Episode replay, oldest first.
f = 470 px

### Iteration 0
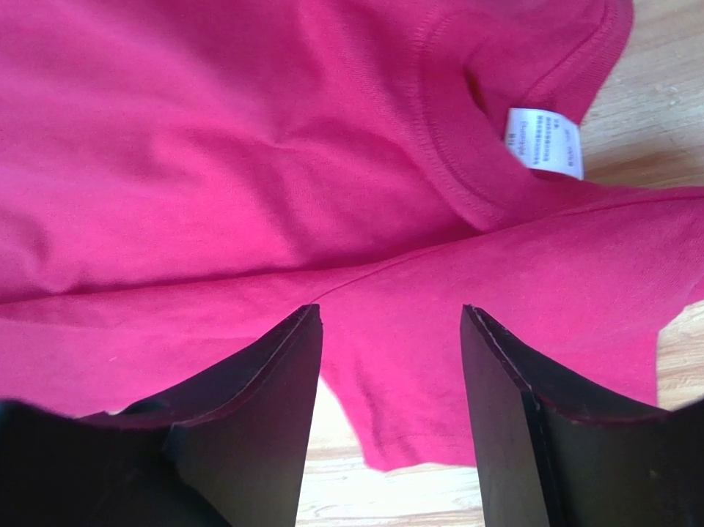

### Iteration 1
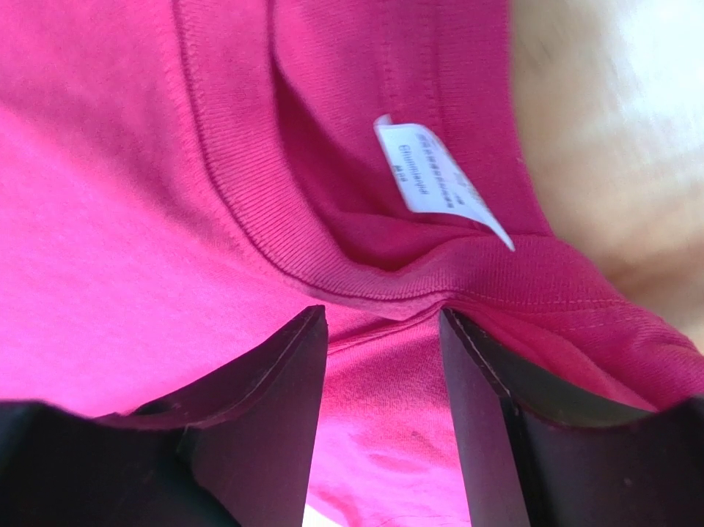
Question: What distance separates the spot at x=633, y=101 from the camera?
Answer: ~98 mm.

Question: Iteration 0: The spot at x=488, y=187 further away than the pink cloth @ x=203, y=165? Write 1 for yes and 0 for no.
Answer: 0

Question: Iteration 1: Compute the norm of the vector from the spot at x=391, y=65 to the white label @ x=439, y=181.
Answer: ~30 mm.

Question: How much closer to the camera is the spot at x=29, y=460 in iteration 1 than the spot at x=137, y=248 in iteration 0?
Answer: 245 mm.

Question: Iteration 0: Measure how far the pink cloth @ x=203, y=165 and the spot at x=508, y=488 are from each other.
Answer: ~207 mm.

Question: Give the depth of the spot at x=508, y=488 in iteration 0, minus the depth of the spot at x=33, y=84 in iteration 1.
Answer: -50 mm.

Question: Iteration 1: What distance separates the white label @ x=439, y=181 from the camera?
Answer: ~117 mm.

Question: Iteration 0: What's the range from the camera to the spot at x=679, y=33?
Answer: ~173 mm.

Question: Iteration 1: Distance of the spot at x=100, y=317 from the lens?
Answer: ~196 mm.

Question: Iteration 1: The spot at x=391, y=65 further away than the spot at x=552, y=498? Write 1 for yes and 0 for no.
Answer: 1

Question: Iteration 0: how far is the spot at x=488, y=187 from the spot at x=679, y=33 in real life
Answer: ~93 mm.

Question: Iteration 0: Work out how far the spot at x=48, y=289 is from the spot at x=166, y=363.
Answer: ~86 mm.

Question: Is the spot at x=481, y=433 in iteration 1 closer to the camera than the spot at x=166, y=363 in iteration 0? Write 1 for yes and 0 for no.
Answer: 1

